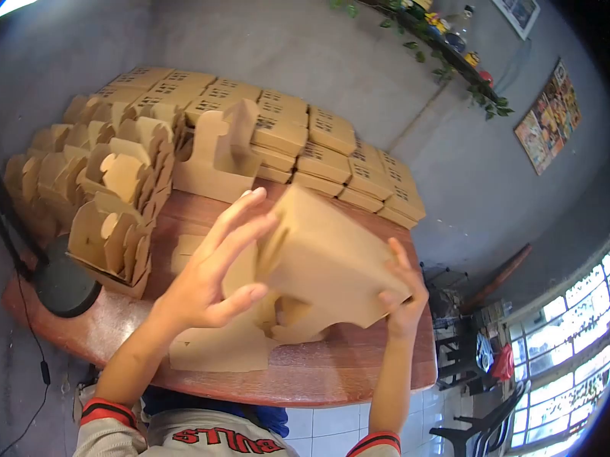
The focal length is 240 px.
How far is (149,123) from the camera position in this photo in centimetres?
33.4

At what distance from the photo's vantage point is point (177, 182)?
458 mm

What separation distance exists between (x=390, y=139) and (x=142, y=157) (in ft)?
2.541

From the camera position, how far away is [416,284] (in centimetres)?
28.4

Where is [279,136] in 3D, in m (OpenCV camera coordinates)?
(-0.055, -0.215, 0.513)

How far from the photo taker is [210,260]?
19.3 cm

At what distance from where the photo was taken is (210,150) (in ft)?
1.320

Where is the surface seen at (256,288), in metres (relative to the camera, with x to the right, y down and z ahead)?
(-0.041, 0.052, 0.194)

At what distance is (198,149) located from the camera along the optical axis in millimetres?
392

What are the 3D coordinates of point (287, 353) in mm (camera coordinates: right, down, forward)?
(-28, 225, 378)

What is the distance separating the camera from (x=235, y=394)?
0.988 feet

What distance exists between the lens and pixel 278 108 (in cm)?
58.6

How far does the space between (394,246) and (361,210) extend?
413 mm

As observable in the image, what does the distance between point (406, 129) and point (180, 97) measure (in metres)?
0.731

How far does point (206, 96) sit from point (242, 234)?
19.80 inches

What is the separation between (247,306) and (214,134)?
1.063ft

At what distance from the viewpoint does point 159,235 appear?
0.420 m
